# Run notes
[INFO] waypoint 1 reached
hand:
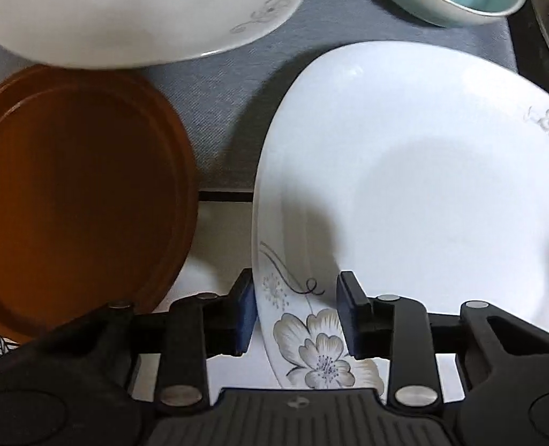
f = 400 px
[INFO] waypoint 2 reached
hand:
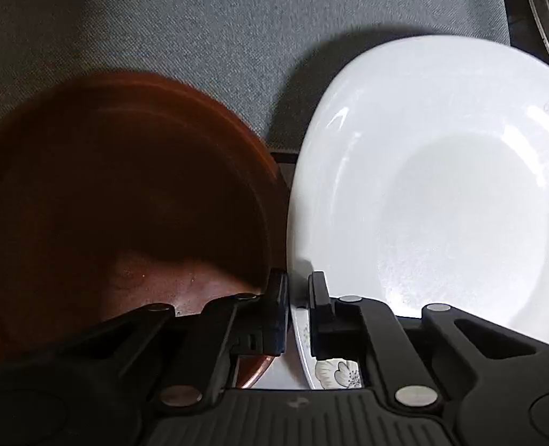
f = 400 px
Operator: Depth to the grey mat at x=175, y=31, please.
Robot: 14.8 cm
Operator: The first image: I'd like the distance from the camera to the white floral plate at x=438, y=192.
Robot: 18.8 cm
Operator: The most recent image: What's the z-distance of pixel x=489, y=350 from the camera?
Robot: 7.8 cm
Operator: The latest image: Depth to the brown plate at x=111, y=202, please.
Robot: 14.4 cm
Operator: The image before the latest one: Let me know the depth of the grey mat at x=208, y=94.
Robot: 19.2 cm
